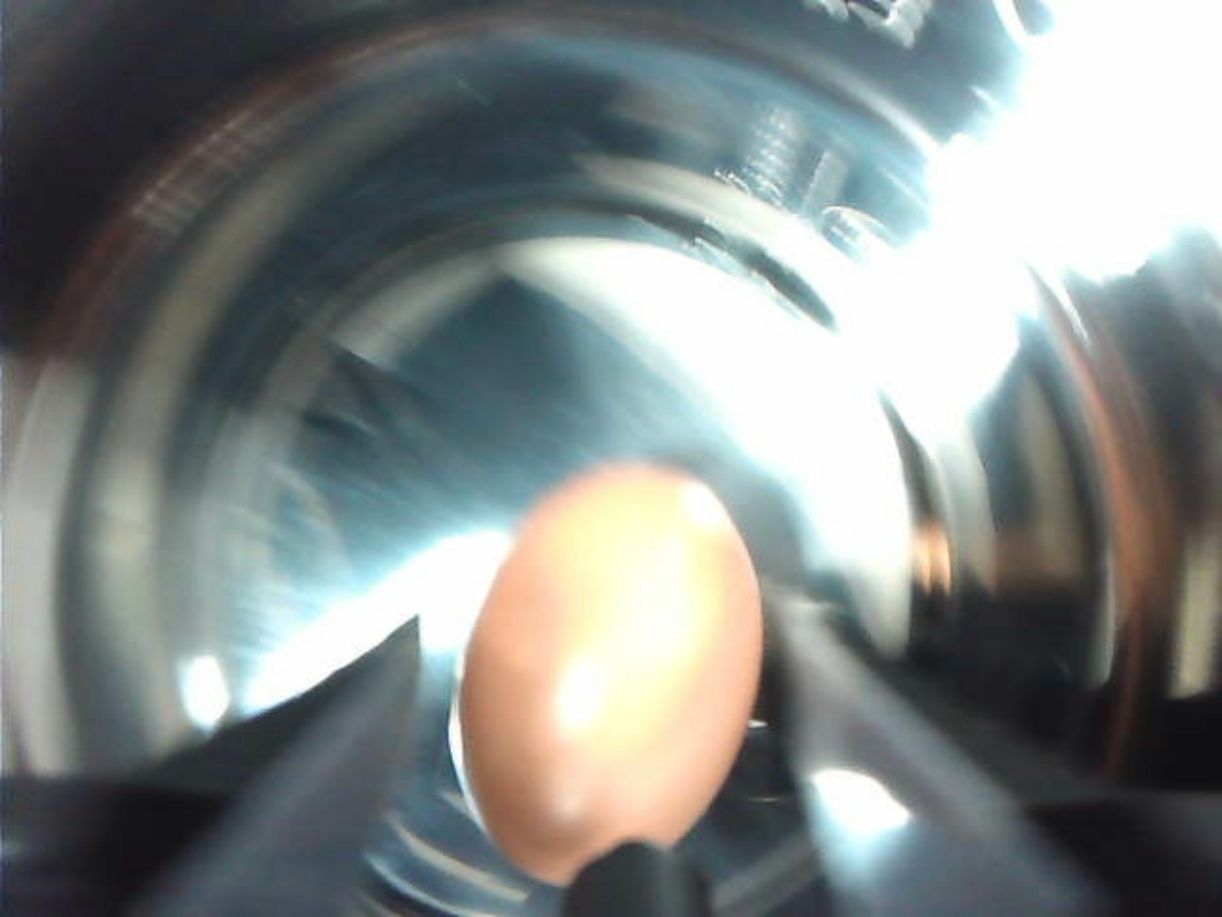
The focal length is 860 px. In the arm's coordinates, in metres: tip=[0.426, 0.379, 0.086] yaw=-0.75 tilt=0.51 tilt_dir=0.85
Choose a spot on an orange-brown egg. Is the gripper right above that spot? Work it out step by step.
Orange-brown egg: pixel (611, 669)
Where the gripper would land: (625, 622)
Error right in the image ≈ -0.002 m
Error up in the image ≈ -0.007 m
Image right, in the arm's axes = (cos(yaw), sin(yaw)) = (cos(-0.75), sin(-0.75)) = (0.732, -0.682)
Image up, in the arm's axes = (-sin(yaw), cos(yaw)) = (0.682, 0.732)
Move = error right × image right + error up × image up = -0.002 × (0.732, -0.682) + (-0.007) × (0.682, 0.732) = (-0.006, -0.004) m
Goal = tip + move = (0.426, 0.379) + (-0.006, -0.004) = (0.420, 0.375) m
Length of the move = √((-0.006)² + (-0.004)²) = 0.007 m
Lined up (within 0.02 m)? 0.007 < 0.02, so yes
